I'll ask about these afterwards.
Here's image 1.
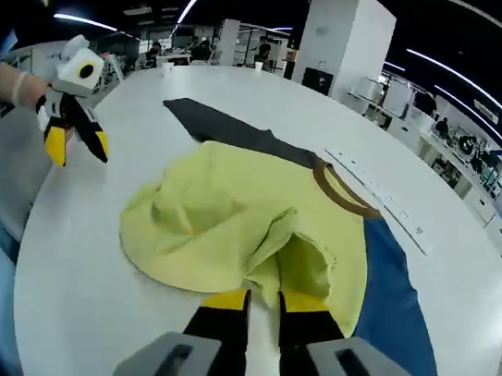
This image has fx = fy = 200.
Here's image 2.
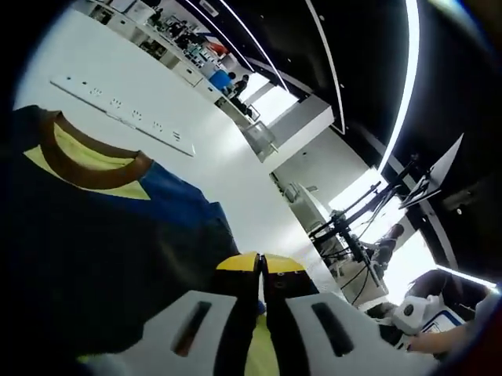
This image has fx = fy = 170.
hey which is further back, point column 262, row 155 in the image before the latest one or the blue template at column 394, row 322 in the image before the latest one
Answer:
point column 262, row 155 in the image before the latest one
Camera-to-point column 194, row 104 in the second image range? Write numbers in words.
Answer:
nineteen inches
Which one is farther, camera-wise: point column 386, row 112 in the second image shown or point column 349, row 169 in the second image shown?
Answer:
point column 349, row 169 in the second image shown
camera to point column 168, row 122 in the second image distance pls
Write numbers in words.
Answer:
ten inches
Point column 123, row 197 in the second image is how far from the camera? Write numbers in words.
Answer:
four inches
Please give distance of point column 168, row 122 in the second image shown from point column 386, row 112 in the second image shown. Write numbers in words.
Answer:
one hundred thirty-four inches
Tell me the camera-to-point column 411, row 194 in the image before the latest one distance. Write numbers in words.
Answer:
thirteen inches
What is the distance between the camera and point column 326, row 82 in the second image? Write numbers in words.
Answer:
one hundred twenty-two inches
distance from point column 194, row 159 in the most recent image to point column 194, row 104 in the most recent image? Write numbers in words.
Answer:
thirteen inches
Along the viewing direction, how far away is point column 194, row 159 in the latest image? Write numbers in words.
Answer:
ten inches
